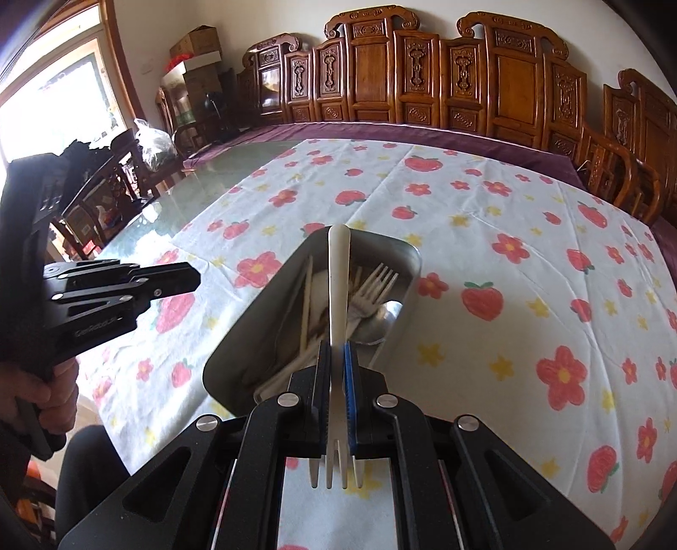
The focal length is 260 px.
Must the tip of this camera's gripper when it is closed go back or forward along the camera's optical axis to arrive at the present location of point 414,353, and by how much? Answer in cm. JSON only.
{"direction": "forward", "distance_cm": 10.0}

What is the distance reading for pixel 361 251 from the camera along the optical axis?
285mm

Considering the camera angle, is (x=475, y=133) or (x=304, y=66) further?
(x=304, y=66)

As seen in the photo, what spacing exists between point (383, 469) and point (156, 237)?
602mm

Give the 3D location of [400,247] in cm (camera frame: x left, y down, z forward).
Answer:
(-6.3, -3.7, 25.2)

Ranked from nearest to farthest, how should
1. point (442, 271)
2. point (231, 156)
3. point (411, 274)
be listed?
point (411, 274), point (442, 271), point (231, 156)

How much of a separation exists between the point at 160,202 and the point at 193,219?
0.292 metres

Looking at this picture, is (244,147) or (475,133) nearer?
(244,147)

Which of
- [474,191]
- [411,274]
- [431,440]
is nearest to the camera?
[431,440]

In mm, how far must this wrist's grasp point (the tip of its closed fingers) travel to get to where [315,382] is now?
39

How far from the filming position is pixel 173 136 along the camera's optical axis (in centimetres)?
120.3

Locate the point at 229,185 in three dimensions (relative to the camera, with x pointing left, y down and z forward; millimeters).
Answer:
(262, -243, 566)

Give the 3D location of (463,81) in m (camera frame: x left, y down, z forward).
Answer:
(-0.561, -0.909, 0.787)

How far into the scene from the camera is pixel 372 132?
0.982m

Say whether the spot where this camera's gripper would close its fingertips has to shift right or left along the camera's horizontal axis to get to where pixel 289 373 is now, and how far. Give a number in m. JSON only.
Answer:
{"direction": "left", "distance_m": 0.042}

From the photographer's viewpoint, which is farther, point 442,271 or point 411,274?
point 442,271

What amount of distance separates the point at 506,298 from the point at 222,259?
1.271 feet

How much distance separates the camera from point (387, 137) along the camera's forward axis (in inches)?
36.37

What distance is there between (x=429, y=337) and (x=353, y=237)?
131 millimetres

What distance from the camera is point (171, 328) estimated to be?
29.6 centimetres

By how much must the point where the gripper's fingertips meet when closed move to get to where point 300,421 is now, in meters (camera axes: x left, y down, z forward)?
(0.013, 0.006, -0.056)

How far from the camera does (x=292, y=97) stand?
127.8cm

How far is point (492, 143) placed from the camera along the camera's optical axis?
0.807 meters

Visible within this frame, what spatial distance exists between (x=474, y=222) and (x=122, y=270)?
1.361 feet

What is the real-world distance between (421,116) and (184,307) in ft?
4.079

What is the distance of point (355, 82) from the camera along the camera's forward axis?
1.055m

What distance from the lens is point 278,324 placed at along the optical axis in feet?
0.881
